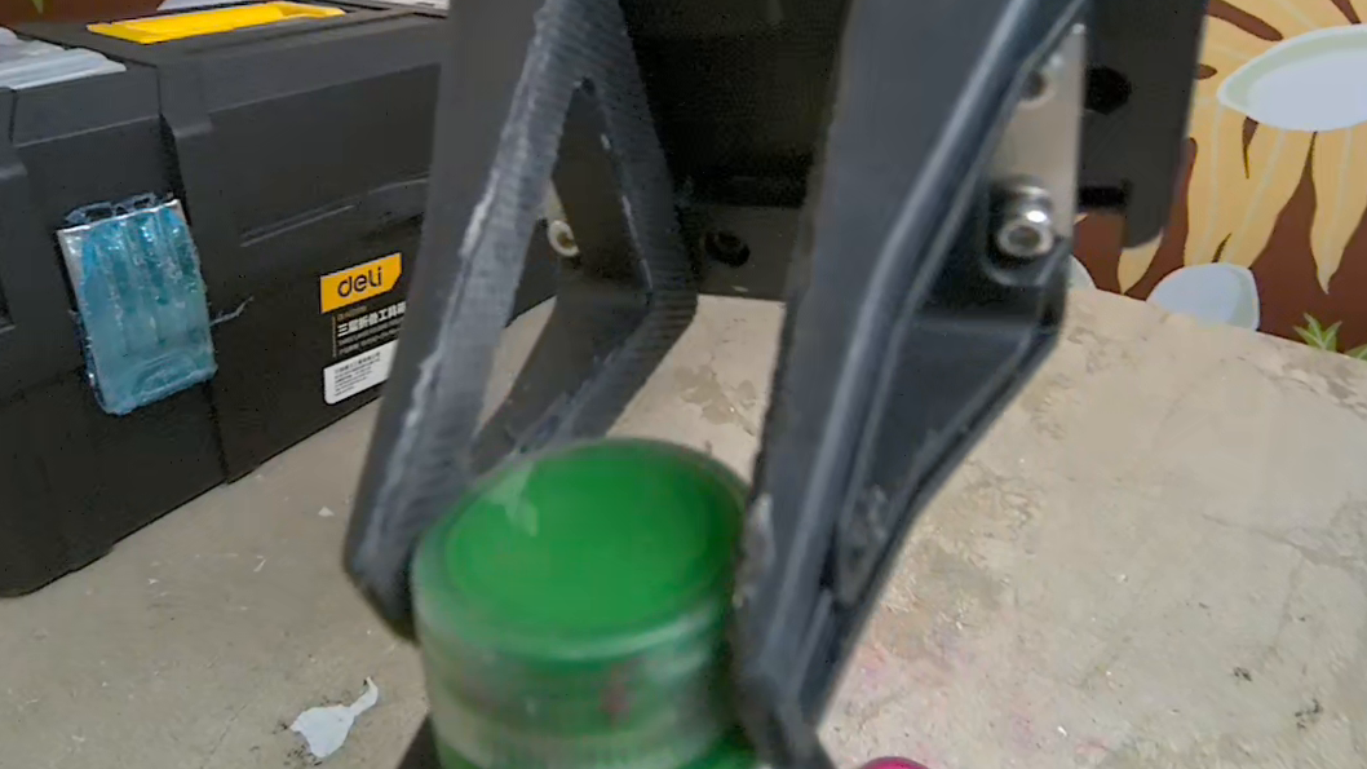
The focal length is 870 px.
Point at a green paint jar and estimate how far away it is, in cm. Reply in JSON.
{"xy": [575, 577], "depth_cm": 7.1}
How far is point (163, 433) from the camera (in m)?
0.375
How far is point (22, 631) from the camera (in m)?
0.335
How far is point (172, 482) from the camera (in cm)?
38.7
